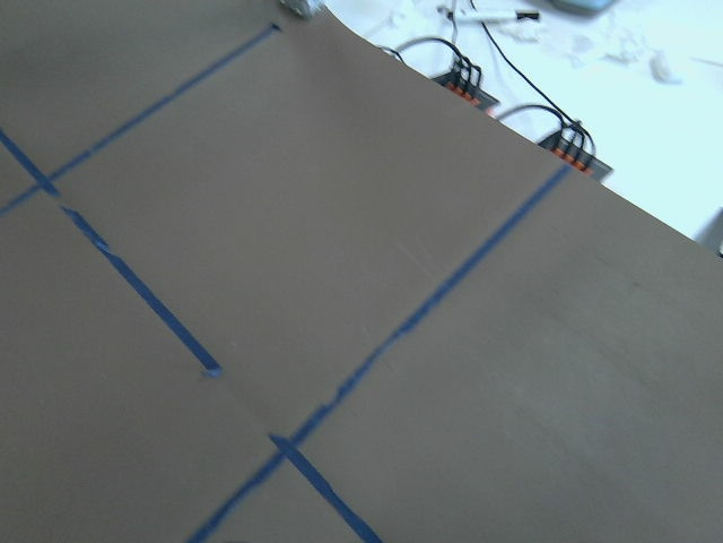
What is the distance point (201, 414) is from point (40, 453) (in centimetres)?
13.2

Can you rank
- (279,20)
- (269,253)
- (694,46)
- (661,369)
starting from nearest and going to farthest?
(661,369), (269,253), (279,20), (694,46)

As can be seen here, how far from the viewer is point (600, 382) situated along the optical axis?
1.444 feet

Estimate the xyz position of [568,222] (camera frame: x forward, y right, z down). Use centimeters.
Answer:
(51.9, 20.4, -4.7)

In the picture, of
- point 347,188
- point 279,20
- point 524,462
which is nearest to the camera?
point 524,462

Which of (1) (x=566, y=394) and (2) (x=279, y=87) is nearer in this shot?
(1) (x=566, y=394)

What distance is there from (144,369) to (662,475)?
43.3cm

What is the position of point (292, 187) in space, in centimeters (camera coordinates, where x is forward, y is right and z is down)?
(55.2, -7.5, -8.7)

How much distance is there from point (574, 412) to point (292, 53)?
518mm

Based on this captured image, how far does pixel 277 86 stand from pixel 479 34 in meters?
0.364

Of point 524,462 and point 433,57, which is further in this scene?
point 433,57

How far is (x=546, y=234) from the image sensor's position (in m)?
0.512

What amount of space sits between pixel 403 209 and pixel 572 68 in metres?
0.420

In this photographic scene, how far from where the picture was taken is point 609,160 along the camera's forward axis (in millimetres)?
683

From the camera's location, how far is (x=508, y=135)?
575 millimetres

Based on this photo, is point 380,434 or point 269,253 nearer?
point 380,434

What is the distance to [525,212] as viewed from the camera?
1.728 ft

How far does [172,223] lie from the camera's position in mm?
534

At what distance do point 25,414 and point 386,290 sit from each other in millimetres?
329

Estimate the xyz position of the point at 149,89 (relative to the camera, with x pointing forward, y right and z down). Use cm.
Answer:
(63.2, -25.8, -21.7)

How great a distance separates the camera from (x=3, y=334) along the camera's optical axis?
1.569ft

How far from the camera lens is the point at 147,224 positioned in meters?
0.534

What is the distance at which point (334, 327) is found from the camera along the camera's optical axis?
472 millimetres
